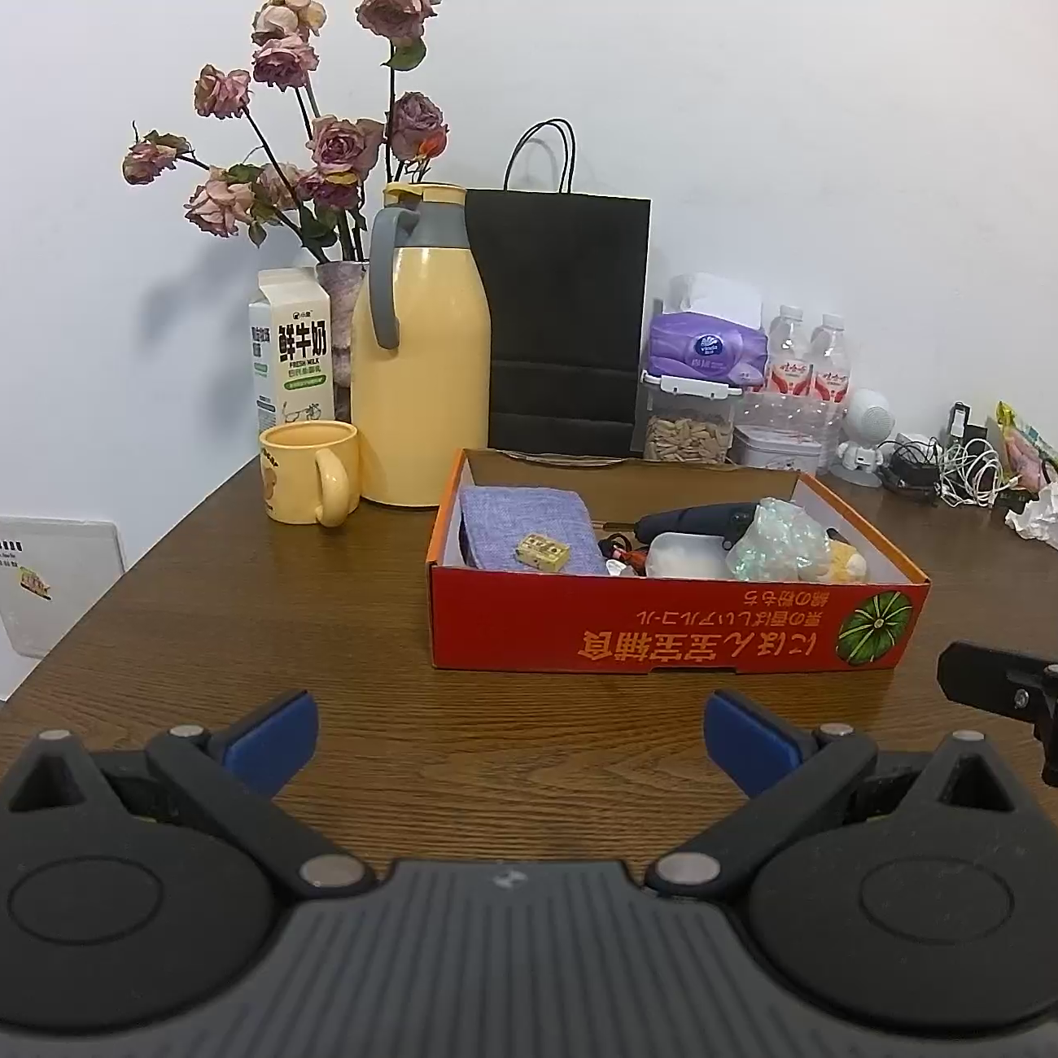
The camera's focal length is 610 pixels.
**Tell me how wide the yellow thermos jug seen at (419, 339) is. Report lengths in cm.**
13.2 cm

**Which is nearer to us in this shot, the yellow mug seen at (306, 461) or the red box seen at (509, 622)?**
the red box

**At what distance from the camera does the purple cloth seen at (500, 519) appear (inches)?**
17.4 in

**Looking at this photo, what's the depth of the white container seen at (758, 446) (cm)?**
68.8 cm

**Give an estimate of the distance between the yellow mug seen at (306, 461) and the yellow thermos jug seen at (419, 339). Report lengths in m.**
0.148 m

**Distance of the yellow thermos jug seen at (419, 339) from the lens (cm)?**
52.2 cm

